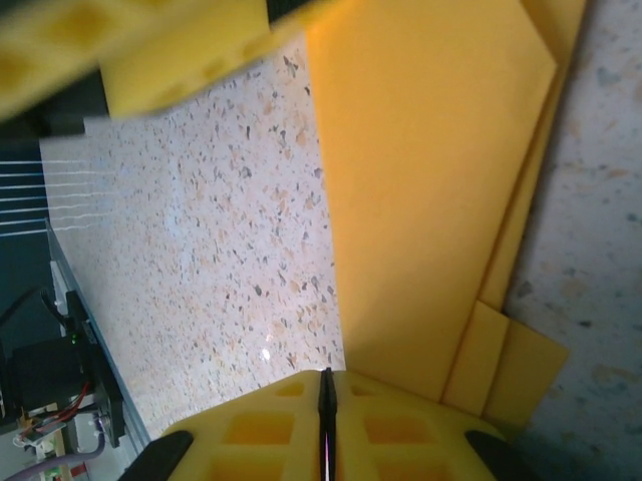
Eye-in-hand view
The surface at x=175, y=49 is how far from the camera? 7.7 cm from the camera.
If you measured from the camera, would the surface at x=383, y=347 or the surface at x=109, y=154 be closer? The surface at x=383, y=347 is the nearer one.
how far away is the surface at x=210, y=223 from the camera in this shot 14.4 cm.
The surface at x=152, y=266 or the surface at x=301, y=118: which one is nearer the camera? The closer one is the surface at x=301, y=118.
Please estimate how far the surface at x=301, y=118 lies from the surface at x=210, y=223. Looks like 6.5 cm.
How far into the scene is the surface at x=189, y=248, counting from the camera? Somewhere near 16.4 cm.
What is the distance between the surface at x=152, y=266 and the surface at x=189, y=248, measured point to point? roughly 5.8 cm
